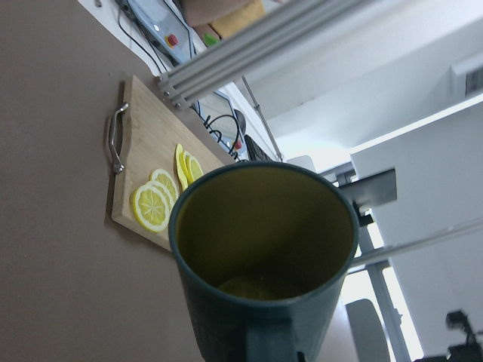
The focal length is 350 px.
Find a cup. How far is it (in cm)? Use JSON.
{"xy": [244, 263], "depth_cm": 21.0}
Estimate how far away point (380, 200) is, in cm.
129.3
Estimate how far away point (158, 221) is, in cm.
43.0
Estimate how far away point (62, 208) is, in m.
0.335
